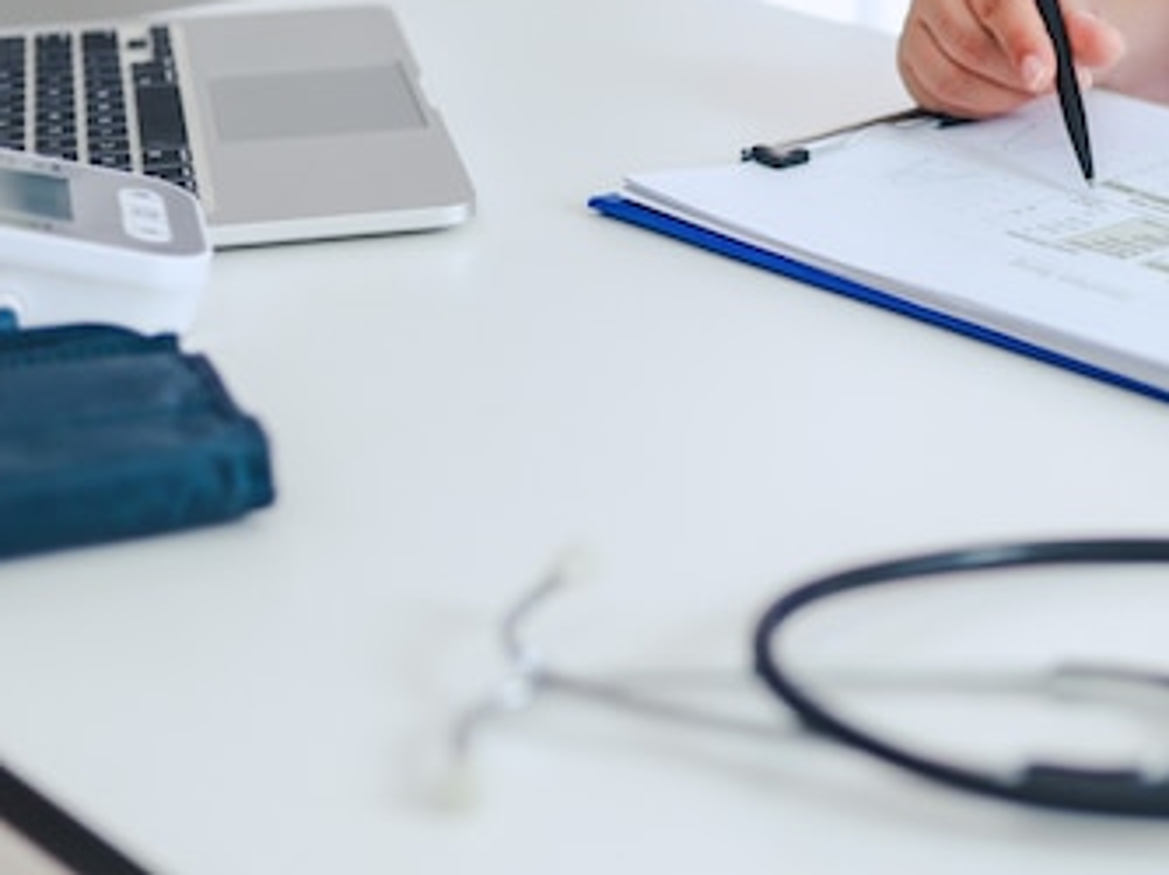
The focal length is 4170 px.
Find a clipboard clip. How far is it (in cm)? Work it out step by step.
Position in the image: (831, 138)
Opposite edges: (743, 159), (960, 120)
Apparent size = √((960 − 743)² + (159 − 120)²) = 220 px
True size ≈ 8.8 cm
Depth = focal length × true size ÷ apparent size = 4170 × 8.8 ÷ 220 = 166.8 cm
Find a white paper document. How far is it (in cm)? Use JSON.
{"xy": [1132, 246], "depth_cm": 155.8}
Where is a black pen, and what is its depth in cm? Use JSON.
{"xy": [1055, 26], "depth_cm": 168.4}
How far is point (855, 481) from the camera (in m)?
1.383
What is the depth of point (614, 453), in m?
1.399
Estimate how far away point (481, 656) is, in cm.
127.3
